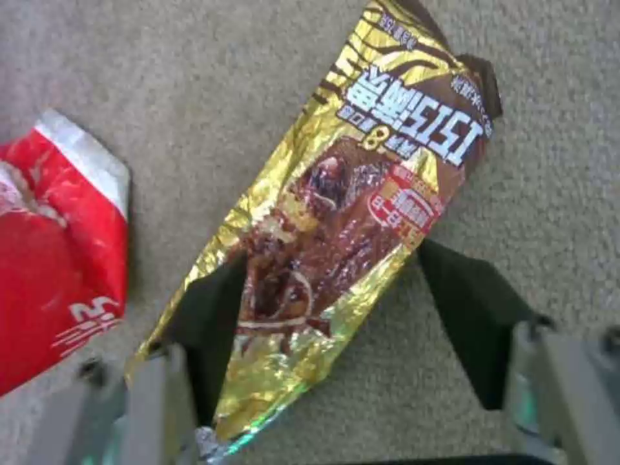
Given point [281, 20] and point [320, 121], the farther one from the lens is point [281, 20].
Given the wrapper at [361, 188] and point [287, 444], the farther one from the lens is point [287, 444].
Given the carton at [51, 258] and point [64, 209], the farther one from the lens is point [64, 209].
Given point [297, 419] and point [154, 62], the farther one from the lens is point [154, 62].
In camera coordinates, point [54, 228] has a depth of 14.3 cm.
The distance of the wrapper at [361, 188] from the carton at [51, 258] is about 13.2 cm.
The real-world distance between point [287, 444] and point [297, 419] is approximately 1.0 cm.
